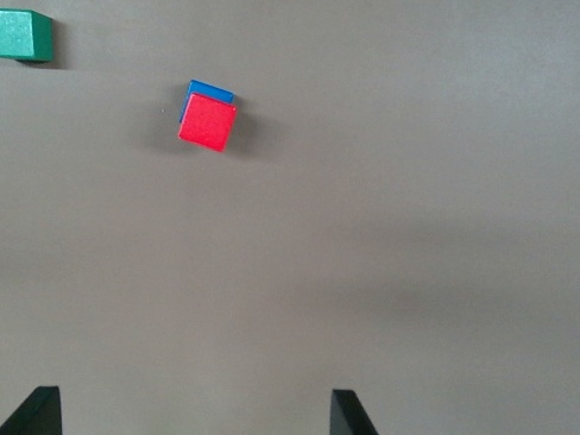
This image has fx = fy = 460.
What is the projected distance from the fingertips to the red block near x=208, y=118 along the approach direction in cm?
Answer: 32.8 centimetres.
Measure how far the red block near x=208, y=118 sits above or below the gripper's centerline in the wrist view. Report lengths in cm.
Answer: Up by 14.1 centimetres.
